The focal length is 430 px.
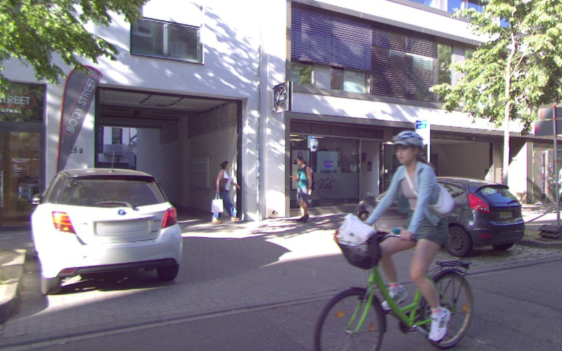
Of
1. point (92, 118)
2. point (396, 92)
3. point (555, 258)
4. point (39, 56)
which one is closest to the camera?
point (39, 56)

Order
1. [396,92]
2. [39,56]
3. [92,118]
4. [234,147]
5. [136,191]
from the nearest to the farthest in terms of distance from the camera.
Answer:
[136,191] < [39,56] < [92,118] < [234,147] < [396,92]

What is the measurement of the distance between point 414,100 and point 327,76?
12.4ft

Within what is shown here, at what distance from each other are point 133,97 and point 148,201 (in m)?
9.28

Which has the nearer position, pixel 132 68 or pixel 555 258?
pixel 555 258

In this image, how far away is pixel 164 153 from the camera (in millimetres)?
22264

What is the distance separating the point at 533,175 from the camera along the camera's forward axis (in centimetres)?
1989

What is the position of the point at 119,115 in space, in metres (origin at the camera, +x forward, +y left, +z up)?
(20.24, 7.41, 2.66)

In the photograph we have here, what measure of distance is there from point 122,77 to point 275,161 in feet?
15.8

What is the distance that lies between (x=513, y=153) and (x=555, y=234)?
12.0 meters

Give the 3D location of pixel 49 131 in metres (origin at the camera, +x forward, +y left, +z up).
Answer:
(10.57, 5.51, 1.02)

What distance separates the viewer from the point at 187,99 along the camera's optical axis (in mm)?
14486

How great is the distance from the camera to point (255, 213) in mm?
12951

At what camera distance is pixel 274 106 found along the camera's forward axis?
1284cm

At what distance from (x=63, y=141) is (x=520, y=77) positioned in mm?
11837

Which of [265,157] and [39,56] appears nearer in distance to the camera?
[39,56]

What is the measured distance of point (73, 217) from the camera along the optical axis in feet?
17.3

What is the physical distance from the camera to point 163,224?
5817mm

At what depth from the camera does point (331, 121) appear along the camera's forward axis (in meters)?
14.6

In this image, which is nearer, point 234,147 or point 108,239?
point 108,239

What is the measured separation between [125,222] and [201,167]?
1096 cm

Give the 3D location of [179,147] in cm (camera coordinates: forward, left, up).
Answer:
(1890, 438, 117)

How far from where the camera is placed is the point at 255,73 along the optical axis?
1291 centimetres
